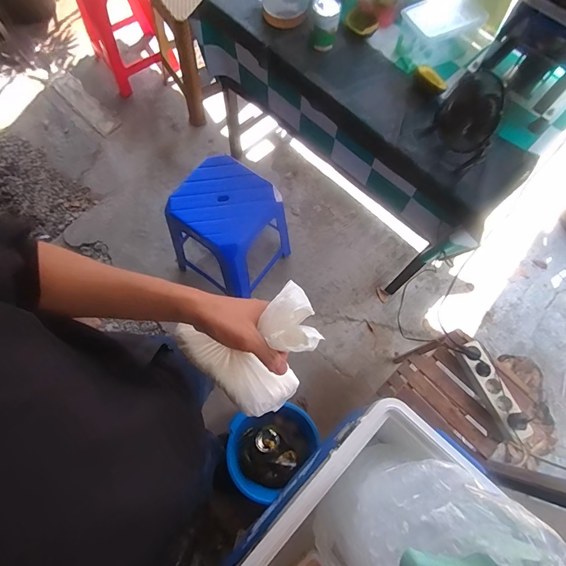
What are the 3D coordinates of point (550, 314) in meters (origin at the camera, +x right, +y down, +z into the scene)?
(1.072, 0.127, 1.473)

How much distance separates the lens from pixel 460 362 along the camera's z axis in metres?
0.928

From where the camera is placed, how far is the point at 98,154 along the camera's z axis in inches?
65.46

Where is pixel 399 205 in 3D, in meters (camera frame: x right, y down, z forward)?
(0.333, -0.221, 1.052)

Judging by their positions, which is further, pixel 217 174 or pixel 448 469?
pixel 217 174

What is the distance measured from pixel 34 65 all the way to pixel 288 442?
205.4cm

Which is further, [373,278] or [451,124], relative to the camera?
[373,278]

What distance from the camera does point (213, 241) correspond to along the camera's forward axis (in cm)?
108.3

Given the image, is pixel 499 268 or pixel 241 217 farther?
pixel 499 268

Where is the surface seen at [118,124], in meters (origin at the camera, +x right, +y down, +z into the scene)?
(-0.756, -0.728, 1.689)

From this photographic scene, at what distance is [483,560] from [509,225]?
55.18 inches

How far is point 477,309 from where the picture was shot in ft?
4.860

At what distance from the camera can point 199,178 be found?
44.36 inches

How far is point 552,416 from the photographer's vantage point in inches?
52.52

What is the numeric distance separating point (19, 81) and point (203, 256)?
1.249 m

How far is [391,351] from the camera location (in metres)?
1.423

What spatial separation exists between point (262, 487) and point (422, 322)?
33.61 inches

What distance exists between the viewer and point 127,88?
5.612 ft

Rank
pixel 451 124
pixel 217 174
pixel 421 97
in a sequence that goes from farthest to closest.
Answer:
pixel 217 174, pixel 421 97, pixel 451 124

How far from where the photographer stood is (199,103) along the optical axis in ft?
5.096

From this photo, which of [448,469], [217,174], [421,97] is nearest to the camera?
[448,469]

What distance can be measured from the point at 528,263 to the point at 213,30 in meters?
1.473

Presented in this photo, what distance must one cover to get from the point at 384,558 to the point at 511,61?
1182mm
